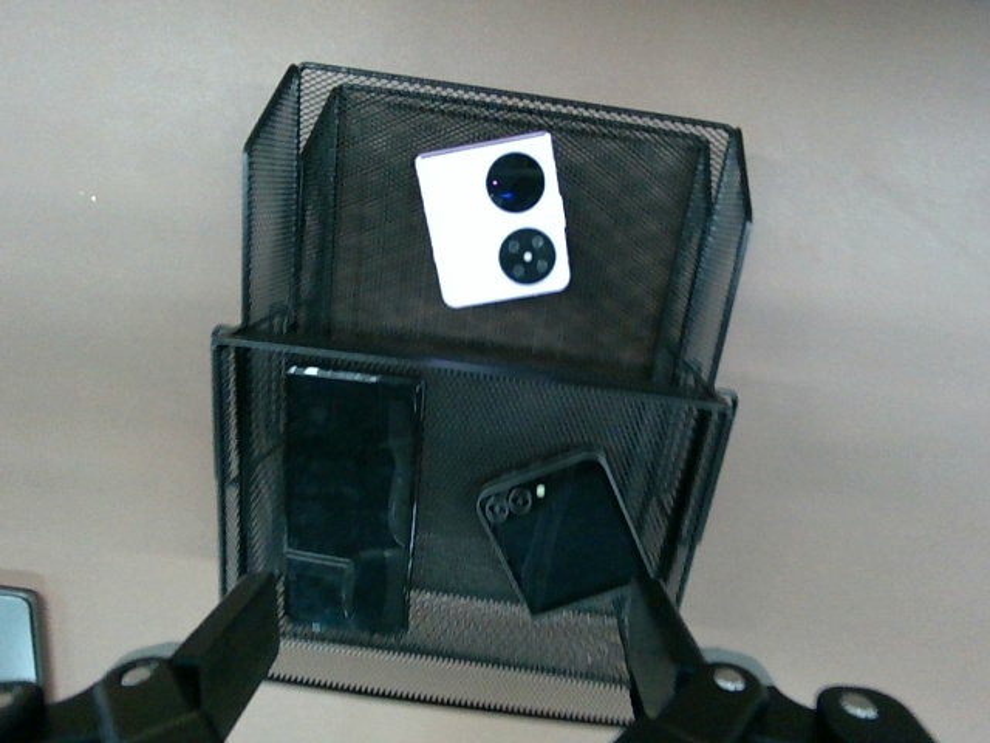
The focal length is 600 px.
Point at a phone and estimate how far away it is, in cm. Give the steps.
Pixel: (554, 519)
Edge pixels: (500, 556), (622, 507)
Size in pixels = √((622 - 500)² + (556 - 507)²) = 131 px
True size ≈ 7.1 cm
Depth = focal length × true size / size in pixels = 600 × 7.1 / 131 = 32.5 cm
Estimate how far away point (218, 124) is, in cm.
39.7
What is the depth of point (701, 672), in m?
0.108
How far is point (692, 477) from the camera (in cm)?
31.3
